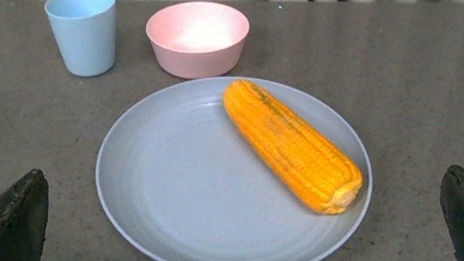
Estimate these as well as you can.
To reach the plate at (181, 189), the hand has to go left.
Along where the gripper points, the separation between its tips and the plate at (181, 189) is 22.2 cm.
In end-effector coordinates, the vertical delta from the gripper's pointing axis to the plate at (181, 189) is 21.5 cm down.
